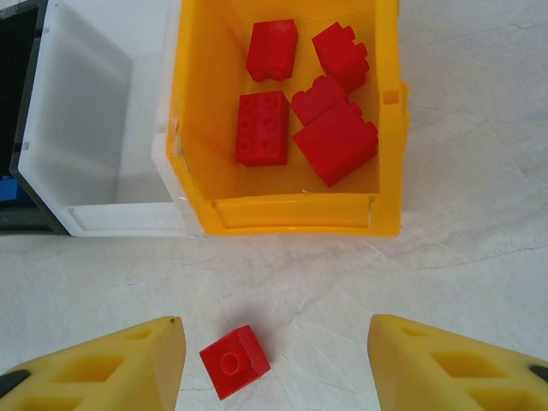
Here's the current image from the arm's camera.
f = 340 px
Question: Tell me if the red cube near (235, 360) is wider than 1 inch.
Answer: yes

